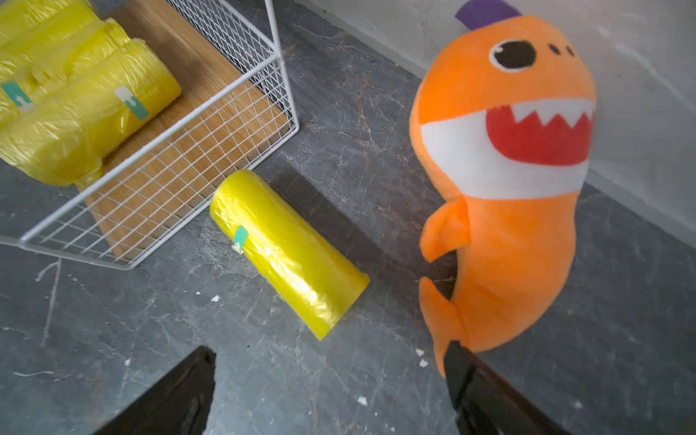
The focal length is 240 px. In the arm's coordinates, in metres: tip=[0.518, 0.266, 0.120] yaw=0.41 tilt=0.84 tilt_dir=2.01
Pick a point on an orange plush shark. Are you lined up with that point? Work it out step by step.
Orange plush shark: pixel (505, 187)
Where the gripper would land if it went straight down: (340, 339)
Offset right in the picture ≈ 0.101 m
Offset up in the picture ≈ 0.084 m
Picture right, in the arm's axes = (cos(yaw), sin(yaw)) = (cos(0.41), sin(0.41)) = (0.917, 0.399)
Picture up, in the arm's axes = (-sin(yaw), cos(yaw)) = (-0.399, 0.917)
Move = offset right × picture right + offset up × picture up = 0.101 × (0.917, 0.399) + 0.084 × (-0.399, 0.917) = (0.059, 0.117) m
Goal = tip + move = (0.518, 0.266) + (0.059, 0.117) = (0.577, 0.383) m
Distance to move = √(0.059² + 0.117²) = 0.131 m
Lined up (within 0.02 m)? 0.131 ≥ 0.02, so no
